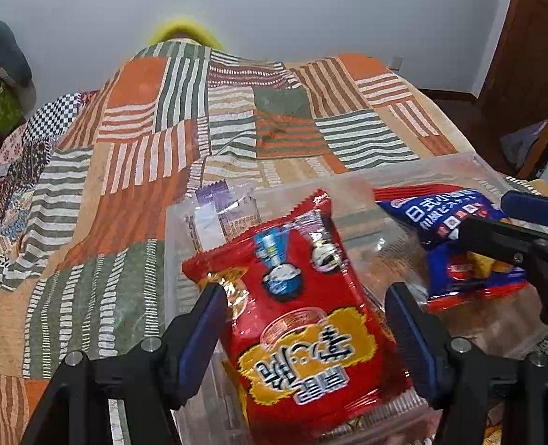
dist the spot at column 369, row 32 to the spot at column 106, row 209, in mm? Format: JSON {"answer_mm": 1624}
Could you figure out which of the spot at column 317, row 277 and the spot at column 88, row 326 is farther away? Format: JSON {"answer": "spot at column 88, row 326"}
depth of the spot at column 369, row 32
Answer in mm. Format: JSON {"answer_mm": 1328}
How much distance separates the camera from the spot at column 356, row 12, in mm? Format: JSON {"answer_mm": 1220}
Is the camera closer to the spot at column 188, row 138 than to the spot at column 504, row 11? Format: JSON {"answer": true}
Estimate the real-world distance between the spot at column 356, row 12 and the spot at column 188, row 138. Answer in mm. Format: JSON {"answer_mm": 1394}
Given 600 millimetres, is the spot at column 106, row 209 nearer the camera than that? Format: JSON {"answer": true}
